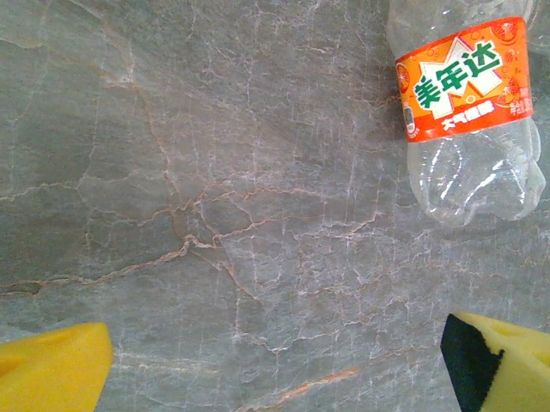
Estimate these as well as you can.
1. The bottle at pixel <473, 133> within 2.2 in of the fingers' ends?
no
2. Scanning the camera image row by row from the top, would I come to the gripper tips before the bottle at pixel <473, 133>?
no
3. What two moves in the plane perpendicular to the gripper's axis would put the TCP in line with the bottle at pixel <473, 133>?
right by 3.4 in; up by 1.5 in
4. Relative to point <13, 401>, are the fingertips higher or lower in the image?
higher
